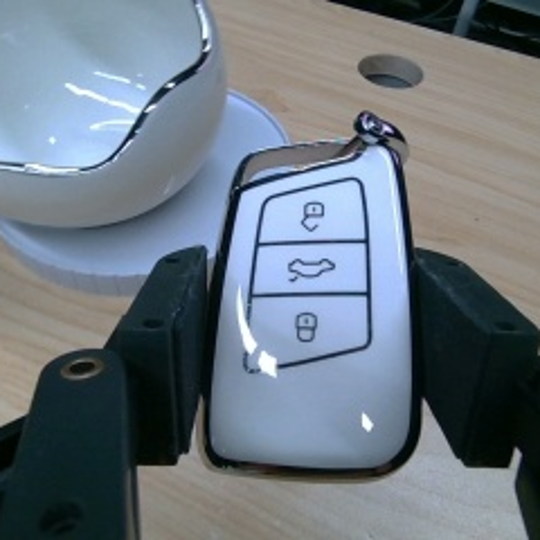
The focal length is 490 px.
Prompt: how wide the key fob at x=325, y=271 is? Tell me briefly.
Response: About 0.041 metres, judging by the image.

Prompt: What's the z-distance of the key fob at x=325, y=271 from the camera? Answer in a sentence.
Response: I'd say 0.101 metres.

